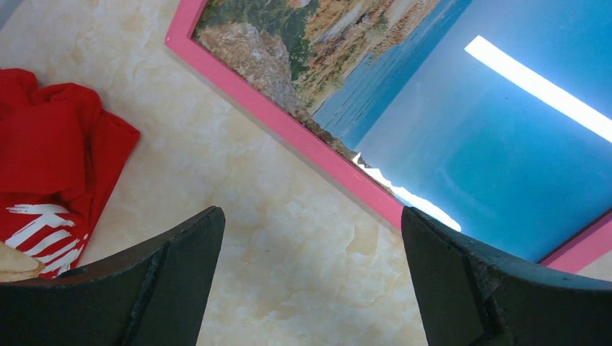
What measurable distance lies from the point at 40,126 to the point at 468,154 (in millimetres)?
390

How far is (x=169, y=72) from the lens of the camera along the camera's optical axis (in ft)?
1.09

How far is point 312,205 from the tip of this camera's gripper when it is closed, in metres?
0.18

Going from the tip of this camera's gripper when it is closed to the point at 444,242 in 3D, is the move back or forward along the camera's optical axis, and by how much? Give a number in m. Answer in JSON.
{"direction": "back", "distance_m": 0.049}

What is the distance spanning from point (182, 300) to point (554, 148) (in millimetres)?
335

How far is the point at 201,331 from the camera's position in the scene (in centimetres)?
34.3

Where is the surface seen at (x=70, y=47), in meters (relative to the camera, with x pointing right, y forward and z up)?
(-0.269, 0.344, 0.141)

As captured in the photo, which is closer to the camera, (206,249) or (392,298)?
(206,249)

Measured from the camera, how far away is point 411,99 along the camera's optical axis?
0.30 meters

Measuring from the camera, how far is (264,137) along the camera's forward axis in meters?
0.33

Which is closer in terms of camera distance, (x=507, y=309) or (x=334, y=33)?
(x=507, y=309)

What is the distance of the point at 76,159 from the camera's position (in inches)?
11.17

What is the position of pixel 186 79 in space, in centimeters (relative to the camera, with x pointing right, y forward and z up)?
(-13.4, 33.2, 10.0)

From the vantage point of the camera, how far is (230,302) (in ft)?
1.11

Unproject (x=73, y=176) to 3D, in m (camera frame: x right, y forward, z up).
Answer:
(-0.217, 0.281, -0.003)

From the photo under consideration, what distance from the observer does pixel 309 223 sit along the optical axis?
326 mm

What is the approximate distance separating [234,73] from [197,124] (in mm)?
67

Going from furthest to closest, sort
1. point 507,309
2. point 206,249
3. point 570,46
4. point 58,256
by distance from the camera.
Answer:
point 58,256 → point 570,46 → point 206,249 → point 507,309

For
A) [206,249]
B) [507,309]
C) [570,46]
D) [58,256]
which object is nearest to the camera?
[507,309]

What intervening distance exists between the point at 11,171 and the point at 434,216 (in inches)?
14.87

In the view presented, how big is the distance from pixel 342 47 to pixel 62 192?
300mm

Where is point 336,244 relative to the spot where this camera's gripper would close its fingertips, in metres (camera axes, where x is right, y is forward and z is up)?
(0.026, 0.175, -0.054)

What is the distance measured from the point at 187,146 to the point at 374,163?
0.653 ft

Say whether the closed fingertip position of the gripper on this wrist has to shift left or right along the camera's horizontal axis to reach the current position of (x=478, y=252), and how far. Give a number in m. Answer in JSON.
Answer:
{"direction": "right", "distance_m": 0.048}

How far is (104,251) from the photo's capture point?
0.35 metres

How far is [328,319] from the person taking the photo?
32.9cm
